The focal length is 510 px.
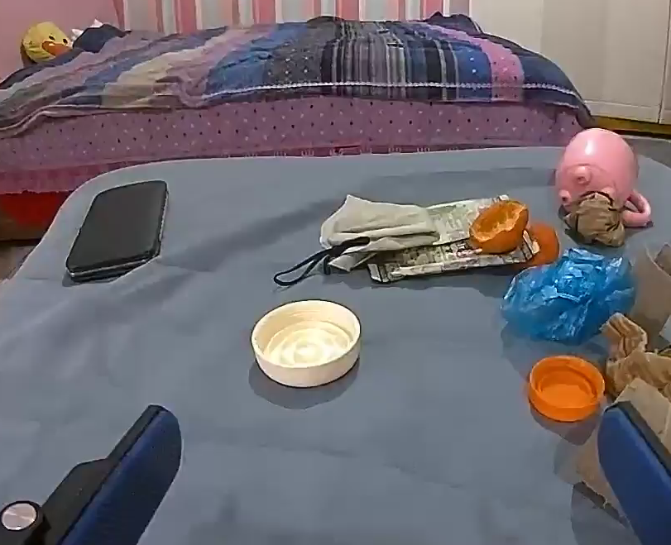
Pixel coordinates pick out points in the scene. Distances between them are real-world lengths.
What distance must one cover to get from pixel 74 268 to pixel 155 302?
0.308 ft

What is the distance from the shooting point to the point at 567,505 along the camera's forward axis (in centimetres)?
19.1

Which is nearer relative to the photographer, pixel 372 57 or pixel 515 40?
pixel 372 57

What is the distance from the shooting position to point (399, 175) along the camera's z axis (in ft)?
1.586

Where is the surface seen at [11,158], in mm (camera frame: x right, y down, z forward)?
(-1020, -348, 1340)

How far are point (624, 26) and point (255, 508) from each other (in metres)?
2.978

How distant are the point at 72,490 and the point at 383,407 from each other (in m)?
0.195

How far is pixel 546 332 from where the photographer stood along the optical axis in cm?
27.9

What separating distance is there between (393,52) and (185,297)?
1130mm

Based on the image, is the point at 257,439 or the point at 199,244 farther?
the point at 199,244

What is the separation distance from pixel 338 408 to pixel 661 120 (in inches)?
121.62

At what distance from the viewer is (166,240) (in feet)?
1.393

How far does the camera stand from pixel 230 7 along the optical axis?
290.7 cm

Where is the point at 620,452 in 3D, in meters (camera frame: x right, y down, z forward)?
(0.058, 0.038, 0.089)

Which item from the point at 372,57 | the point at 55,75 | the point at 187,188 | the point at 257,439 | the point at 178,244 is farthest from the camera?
the point at 55,75

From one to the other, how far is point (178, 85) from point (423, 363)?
123.5 centimetres

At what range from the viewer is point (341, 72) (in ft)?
4.116

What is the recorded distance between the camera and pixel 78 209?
0.495 metres

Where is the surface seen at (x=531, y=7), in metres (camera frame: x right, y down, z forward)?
(0.994, -1.394, 2.269)

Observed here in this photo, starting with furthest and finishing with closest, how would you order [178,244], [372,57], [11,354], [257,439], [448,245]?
[372,57]
[178,244]
[448,245]
[11,354]
[257,439]

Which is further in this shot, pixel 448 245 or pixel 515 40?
pixel 515 40

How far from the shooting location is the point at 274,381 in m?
0.274

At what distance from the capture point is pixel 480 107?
1.233 meters
